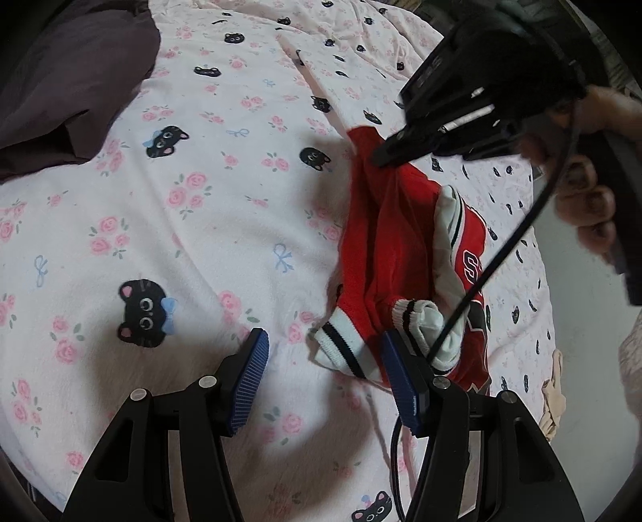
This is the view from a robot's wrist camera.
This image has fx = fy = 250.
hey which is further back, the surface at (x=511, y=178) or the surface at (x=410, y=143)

surface at (x=511, y=178)

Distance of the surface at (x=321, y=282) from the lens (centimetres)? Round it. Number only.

15

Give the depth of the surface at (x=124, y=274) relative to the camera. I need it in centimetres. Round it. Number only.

9

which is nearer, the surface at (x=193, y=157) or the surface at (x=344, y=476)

surface at (x=344, y=476)

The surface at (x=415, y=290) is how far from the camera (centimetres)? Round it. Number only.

15

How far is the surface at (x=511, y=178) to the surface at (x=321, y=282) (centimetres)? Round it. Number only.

79

